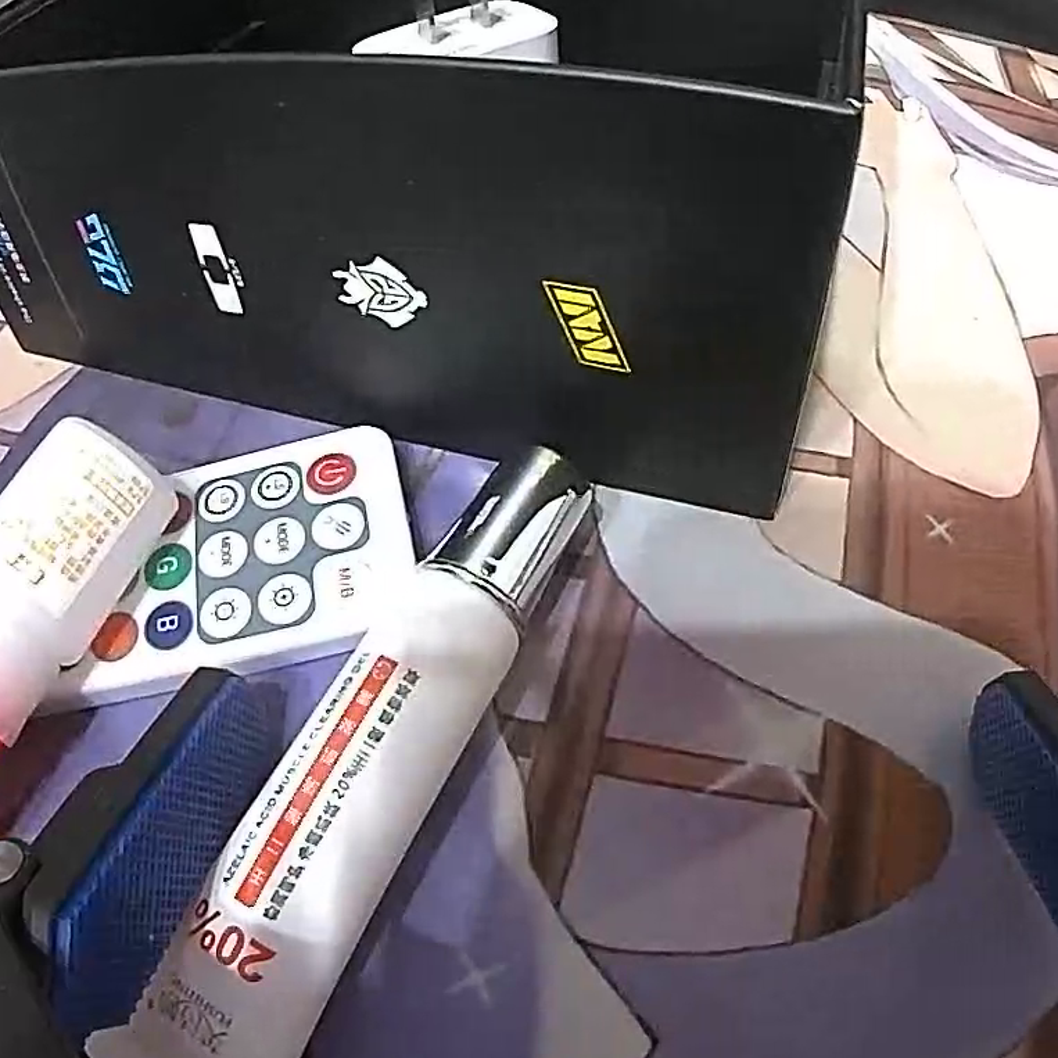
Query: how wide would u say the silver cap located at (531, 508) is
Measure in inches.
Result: ~0.6 in
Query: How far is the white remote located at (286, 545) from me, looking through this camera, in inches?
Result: ~4.9 in
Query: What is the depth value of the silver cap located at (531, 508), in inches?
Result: ~4.7 in
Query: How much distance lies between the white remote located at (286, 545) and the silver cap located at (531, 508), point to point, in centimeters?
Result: ~4.0 cm
